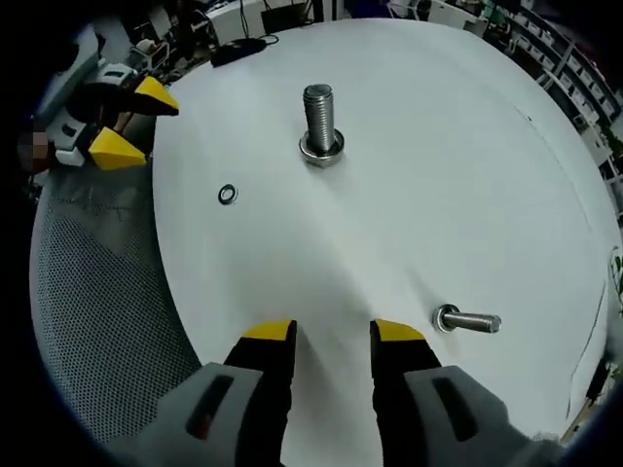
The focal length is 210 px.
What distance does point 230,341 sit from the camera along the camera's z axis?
0.131 meters

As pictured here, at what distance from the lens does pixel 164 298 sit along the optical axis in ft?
0.469

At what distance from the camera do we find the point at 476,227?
14.4 centimetres

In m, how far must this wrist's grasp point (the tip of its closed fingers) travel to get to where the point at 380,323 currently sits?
0.033

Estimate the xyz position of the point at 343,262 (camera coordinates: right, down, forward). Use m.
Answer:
(0.014, 0.021, 0.144)

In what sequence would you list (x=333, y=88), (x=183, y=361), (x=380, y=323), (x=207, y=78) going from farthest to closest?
1. (x=207, y=78)
2. (x=333, y=88)
3. (x=183, y=361)
4. (x=380, y=323)

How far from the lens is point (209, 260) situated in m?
0.151

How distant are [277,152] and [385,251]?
128 mm

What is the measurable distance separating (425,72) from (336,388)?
1.332 ft

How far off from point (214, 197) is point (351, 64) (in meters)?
0.261

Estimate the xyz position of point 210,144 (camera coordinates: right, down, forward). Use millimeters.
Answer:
(-125, -98, 189)

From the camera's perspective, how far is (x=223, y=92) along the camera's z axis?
223 mm

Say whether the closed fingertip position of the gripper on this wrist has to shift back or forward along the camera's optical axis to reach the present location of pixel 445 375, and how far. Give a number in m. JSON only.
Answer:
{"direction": "back", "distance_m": 0.080}

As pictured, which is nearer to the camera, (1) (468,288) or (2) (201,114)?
(1) (468,288)

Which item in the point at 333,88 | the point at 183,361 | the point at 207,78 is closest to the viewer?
the point at 183,361

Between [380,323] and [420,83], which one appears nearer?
[380,323]

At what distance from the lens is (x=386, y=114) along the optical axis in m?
0.185

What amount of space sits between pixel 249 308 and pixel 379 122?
0.678 ft

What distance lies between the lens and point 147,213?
6.67 inches

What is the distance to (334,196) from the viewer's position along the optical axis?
6.28 inches

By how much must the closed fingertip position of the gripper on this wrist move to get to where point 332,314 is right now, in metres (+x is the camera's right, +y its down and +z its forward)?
(-0.005, 0.001, 0.006)

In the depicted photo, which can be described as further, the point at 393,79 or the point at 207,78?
the point at 207,78

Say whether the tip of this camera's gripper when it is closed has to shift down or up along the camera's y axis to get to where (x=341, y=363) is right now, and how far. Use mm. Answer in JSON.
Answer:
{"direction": "down", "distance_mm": 36}

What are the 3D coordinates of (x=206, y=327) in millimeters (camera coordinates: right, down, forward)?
(-94, 77, 134)

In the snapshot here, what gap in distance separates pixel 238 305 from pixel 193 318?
4.9 centimetres

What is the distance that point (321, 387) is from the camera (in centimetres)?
11.7

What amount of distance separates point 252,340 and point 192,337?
102 mm
